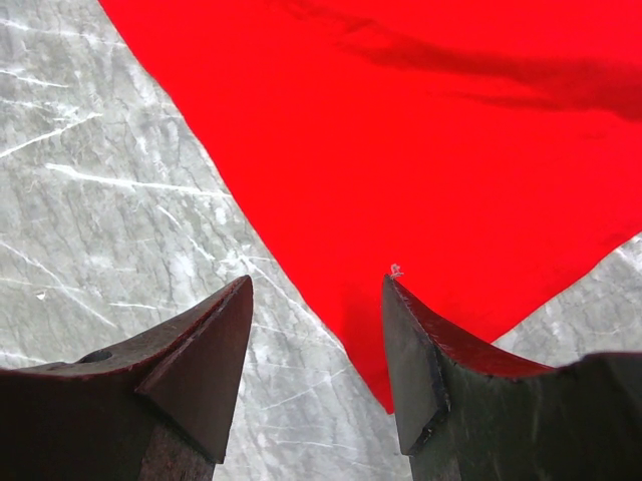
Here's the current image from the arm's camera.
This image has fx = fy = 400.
<question>How far away does the spot at (466, 289) sit from the point where this was shot?
A: 479mm B: 1043mm C: 101mm D: 220mm</question>
<answer>D</answer>
<question>Which lies at the greater depth: the spot at (156, 418) or the spot at (447, 150)?
A: the spot at (156, 418) B: the spot at (447, 150)</question>
<answer>B</answer>
<question>Can you tell how far the spot at (138, 445) is from the camera?
A: 65mm B: 137mm C: 31mm</question>
<answer>A</answer>
<question>What is the distance between the spot at (524, 99) and the spot at (178, 129), measured point to point?
A: 395mm B: 192mm</question>
<answer>B</answer>
<question>Less than 400mm from the camera: is that where the spot at (178, 129) is?
A: Yes B: No</question>
<answer>A</answer>
<question>Give the depth of the spot at (460, 319) relative to the camera.
A: 114mm B: 222mm</question>
<answer>B</answer>
<question>Tell me the distance from the viewpoint to the spot at (524, 99).
A: 313mm B: 204mm</question>
<answer>B</answer>
